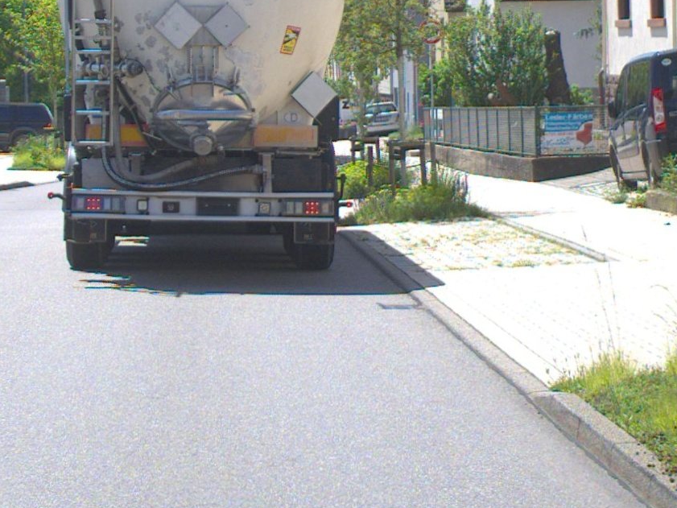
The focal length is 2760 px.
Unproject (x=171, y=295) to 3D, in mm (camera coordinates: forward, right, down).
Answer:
(22720, -1382, 338)

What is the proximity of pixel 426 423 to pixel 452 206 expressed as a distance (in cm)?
2259

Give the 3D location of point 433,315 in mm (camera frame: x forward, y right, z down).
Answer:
(20463, 704, 450)

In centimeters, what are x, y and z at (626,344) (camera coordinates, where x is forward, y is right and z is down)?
(1738, 181, 56)

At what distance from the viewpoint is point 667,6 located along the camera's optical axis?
51.7m

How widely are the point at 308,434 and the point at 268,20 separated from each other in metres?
10.2

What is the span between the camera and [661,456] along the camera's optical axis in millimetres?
11589

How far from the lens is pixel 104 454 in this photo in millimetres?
12384

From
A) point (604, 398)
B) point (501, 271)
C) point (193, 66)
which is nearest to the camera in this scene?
point (604, 398)

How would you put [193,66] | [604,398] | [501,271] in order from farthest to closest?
[501,271] > [193,66] > [604,398]

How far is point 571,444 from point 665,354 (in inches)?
152

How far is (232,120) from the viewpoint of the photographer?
2281cm

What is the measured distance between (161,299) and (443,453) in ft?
31.7

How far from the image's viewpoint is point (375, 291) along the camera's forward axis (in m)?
23.2

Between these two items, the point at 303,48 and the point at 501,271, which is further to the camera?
the point at 501,271

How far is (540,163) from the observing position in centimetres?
4980

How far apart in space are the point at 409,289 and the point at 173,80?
2.70 m

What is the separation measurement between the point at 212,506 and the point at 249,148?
13.0m

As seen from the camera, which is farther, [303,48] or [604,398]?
[303,48]

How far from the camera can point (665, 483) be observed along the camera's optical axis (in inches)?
431

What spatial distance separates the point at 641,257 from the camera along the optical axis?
84.6ft

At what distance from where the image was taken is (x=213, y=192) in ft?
76.0
